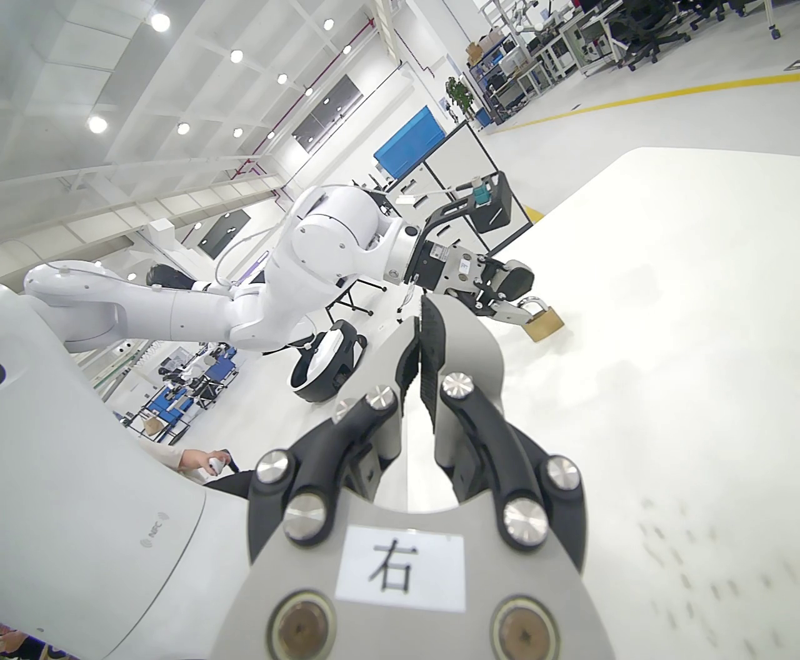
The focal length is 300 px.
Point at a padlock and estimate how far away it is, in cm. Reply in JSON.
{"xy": [545, 322], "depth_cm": 37.8}
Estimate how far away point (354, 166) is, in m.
6.385
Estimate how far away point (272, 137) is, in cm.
643.5
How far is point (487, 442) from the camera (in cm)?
8.4
